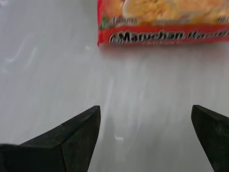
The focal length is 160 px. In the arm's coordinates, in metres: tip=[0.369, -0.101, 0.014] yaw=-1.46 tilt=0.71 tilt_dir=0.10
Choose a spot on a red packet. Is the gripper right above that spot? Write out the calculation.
Red packet: at (179, 21)
Spot straight below the gripper: (144, 118)
Gap right in the picture ≈ 0.026 m
Gap up in the picture ≈ 0.068 m
Picture right, in the arm's axes = (cos(yaw), sin(yaw)) = (cos(-1.46), sin(-1.46)) = (0.111, -0.994)
Picture up, in the arm's axes = (-sin(yaw), cos(yaw)) = (0.994, 0.111)
Move = gap right * picture right + gap up * picture up = 0.026 * (0.111, -0.994) + 0.068 * (0.994, 0.111) = (0.070, -0.018) m
New position = tip + move = (0.369, -0.101) + (0.070, -0.018) = (0.439, -0.119) m
Length of the move = sqrt(0.070^2 + (-0.018)^2) = 0.072 m
Lined up (within 0.02 m)? 0.072 >= 0.02, so no
